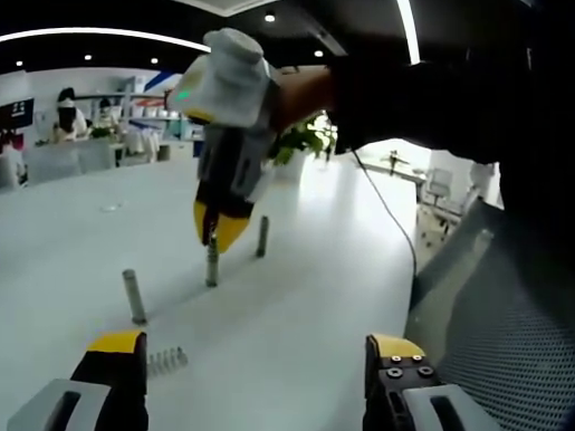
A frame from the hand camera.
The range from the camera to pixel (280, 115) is 0.199 m.
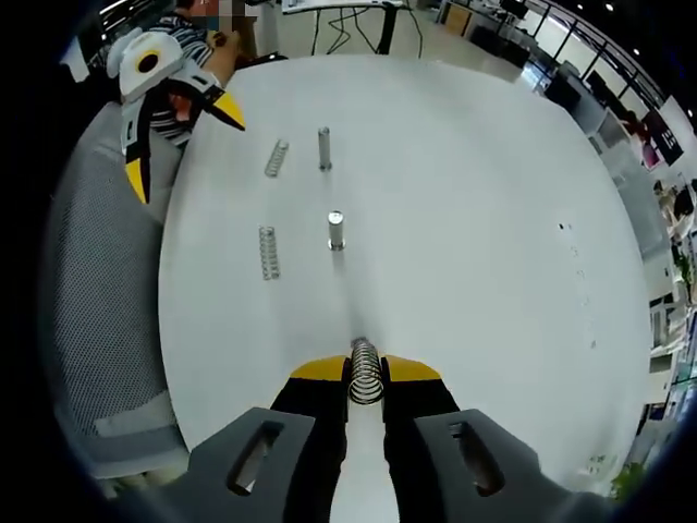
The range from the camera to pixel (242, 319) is 0.194 m.
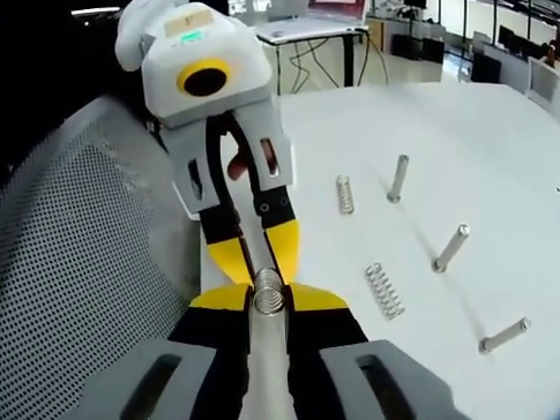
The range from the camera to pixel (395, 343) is 0.159 m.
